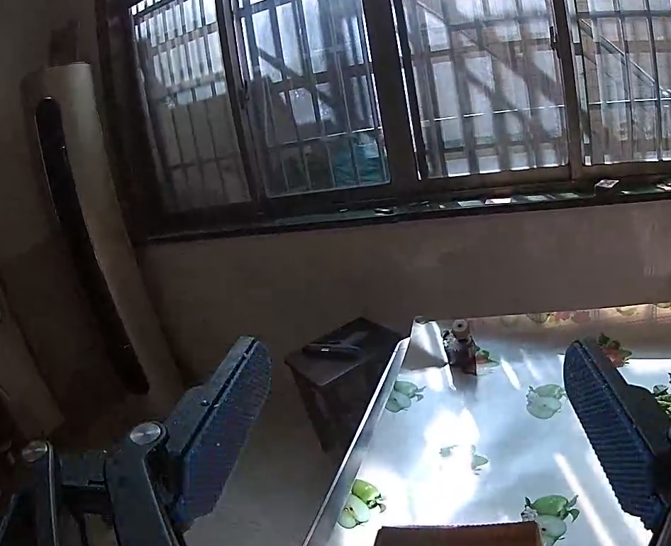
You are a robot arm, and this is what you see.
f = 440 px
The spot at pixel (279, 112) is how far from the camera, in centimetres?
166 centimeters.
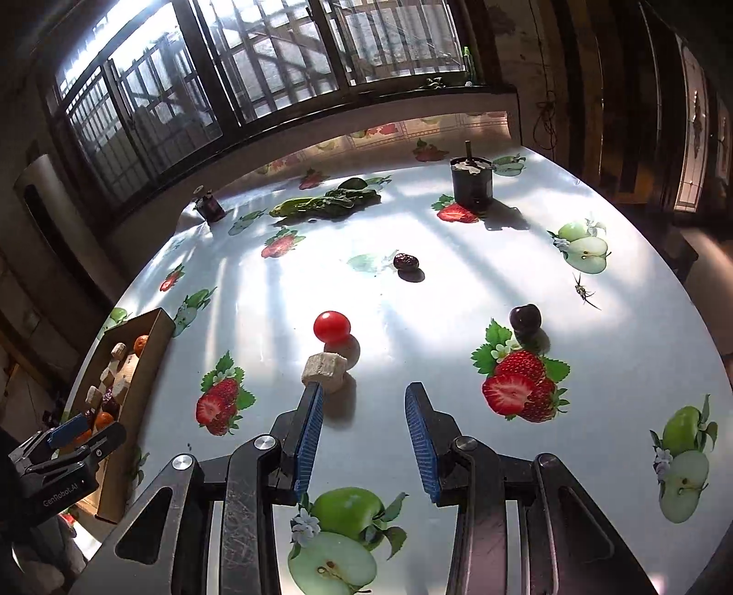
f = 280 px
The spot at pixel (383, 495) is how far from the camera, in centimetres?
16 centimeters.
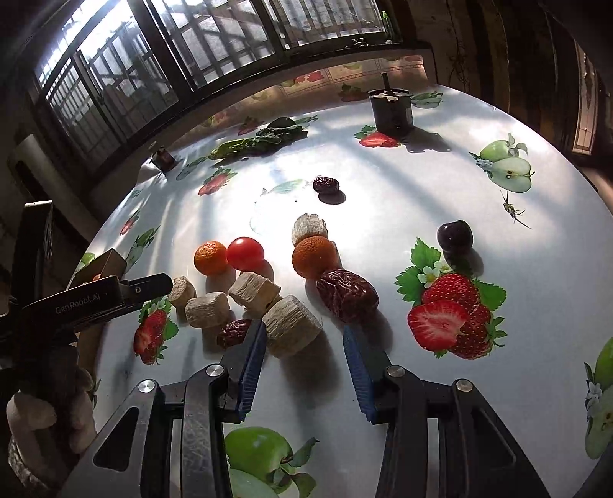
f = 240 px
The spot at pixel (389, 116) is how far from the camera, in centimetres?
26 centimeters.
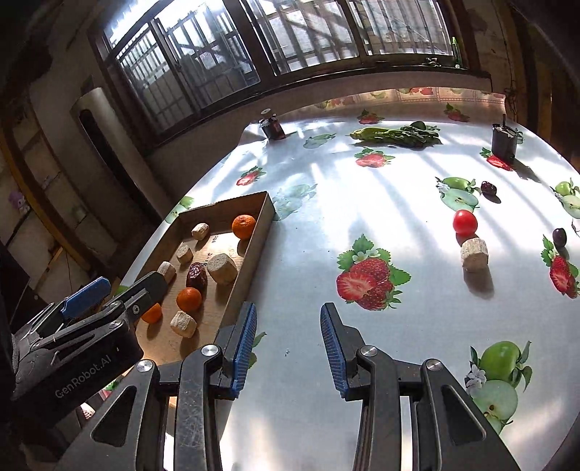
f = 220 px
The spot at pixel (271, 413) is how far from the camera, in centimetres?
15 centimeters.
